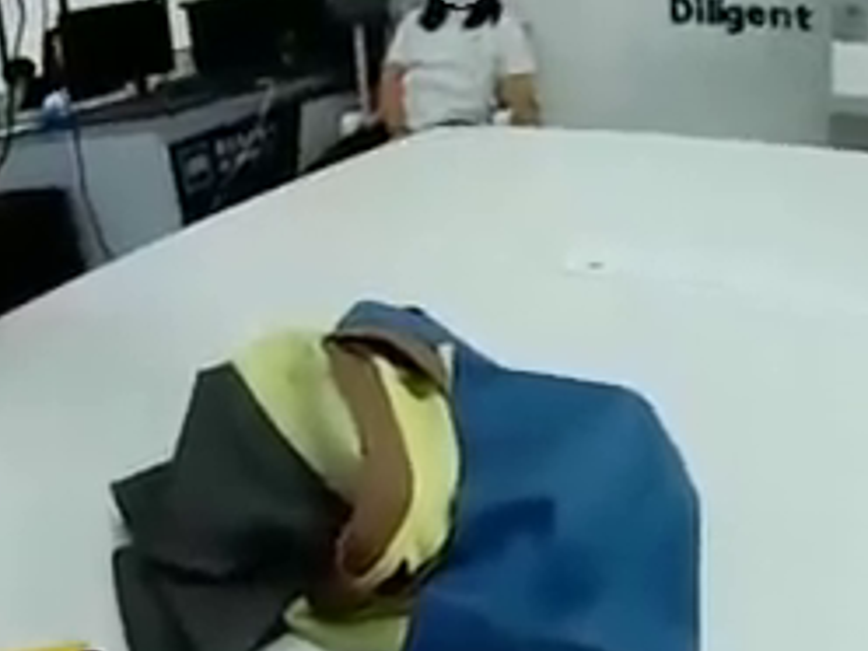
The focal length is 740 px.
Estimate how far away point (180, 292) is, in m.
0.629
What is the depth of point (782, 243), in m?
0.609
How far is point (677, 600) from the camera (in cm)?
26.0
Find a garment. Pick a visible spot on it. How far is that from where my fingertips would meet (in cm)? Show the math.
Where the fingertips would meet: pixel (496, 639), depth ≈ 12.8 cm
Garment: pixel (449, 68), depth ≈ 223.7 cm
Forward = object depth − fingertip depth = 223.7 − 12.8 = 210.9 cm
Right of the fingertips ≈ 3.6 cm
Down from the fingertips ≈ -91.1 cm
Total distance = √(forward² + right² + down²) = √(210.9² + 3.6² + (-91.1)²) = 229.8 cm
